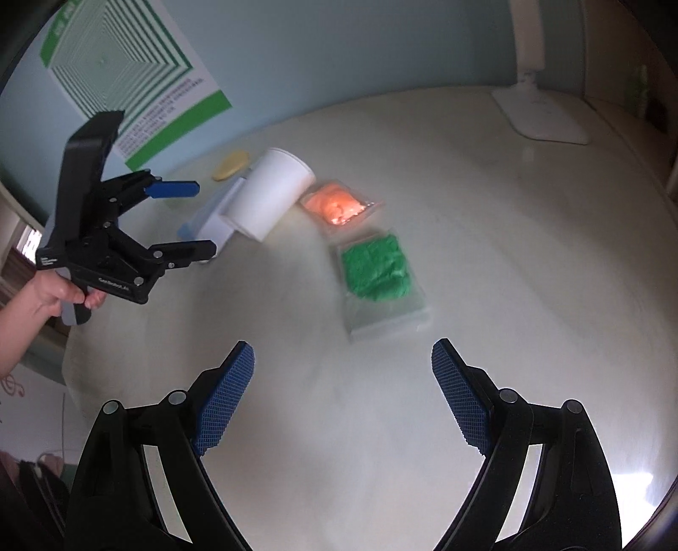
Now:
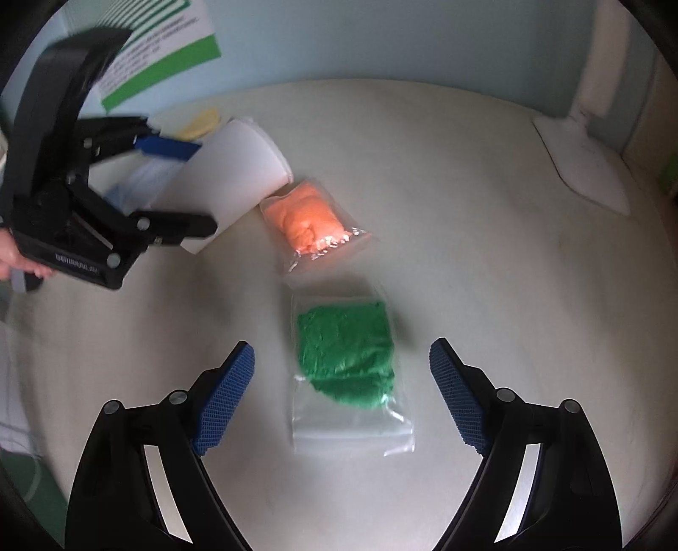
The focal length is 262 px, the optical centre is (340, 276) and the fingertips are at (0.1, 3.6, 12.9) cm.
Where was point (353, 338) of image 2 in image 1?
[378, 256]
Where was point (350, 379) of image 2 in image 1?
[381, 283]
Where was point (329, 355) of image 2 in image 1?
[365, 271]
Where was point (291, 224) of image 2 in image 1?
[325, 206]
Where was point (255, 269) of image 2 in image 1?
[307, 241]
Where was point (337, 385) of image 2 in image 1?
[374, 289]
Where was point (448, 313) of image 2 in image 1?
[439, 235]
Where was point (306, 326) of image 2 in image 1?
[348, 258]
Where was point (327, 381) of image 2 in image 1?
[367, 289]
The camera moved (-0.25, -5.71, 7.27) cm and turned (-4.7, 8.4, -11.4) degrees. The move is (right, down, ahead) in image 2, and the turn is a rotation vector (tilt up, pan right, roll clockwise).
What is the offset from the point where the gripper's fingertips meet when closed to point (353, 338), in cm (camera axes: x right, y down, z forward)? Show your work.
In image 1: (378, 256)
Lens distortion: small
Without the rotation = (378, 256) rotated by (4.7, -8.4, 11.4) degrees = (345, 239)
Disparity in y = 239 - 338 = -99 px
Pixels from centre = 239 - 276 = -37 px
Depth = (focal length * move down - pixels from centre * move ahead) / disparity = (262 * (-5.71) - (-37) * 7.27) / (-99) = (-1496.02 - (-268.99)) / (-99) = -1227.03 / (-99) = 12.4 cm
Right of the camera = (x - centre x) * depth / focal length = (353 - 340) * 12.4 / 262 = 0.6 cm
Down from the camera = (y - centre y) * depth / focal length = (338 - 276) * 12.4 / 262 = 2.9 cm
From the fingertips = (right, down, depth) - fingertips = (0.6, 2.9, 12.4) - (0.1, 3.6, 12.9) = (0.5, -0.7, -0.5) cm
Between the fingers? yes
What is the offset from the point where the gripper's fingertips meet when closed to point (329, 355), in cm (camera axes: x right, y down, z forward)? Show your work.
In image 1: (365, 271)
Lens distortion: small
Without the rotation = (365, 271) rotated by (4.7, -8.4, 11.4) degrees = (329, 251)
Disparity in y = 251 - 355 = -104 px
Pixels from centre = 251 - 276 = -25 px
Depth = (focal length * move down - pixels from centre * move ahead) / disparity = (262 * (-5.71) - (-25) * 7.27) / (-104) = (-1496.02 - (-181.75)) / (-104) = -1314.27 / (-104) = 12.6 cm
Right of the camera ≈ -0.6 cm
Down from the camera ≈ 4.0 cm
From the fingertips = (right, down, depth) - fingertips = (-0.6, 4.0, 12.6) - (0.1, 3.6, 12.9) = (-0.7, 0.4, -0.3) cm
Between the fingers? yes
